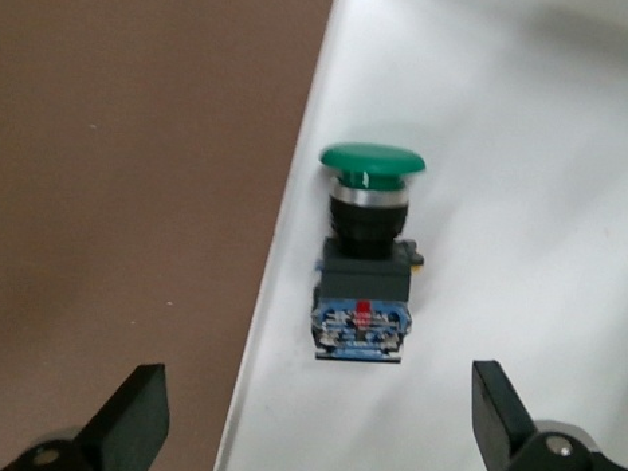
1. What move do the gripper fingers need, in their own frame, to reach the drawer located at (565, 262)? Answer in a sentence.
The move is 104mm right, 17mm up and 63mm forward.
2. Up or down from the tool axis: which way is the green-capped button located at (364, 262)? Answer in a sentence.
In the tool frame, the vertical direction toward the green-capped button located at (364, 262) is up.
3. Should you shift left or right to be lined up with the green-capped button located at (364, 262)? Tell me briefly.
Looks like right.
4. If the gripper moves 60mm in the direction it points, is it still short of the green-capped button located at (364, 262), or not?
No
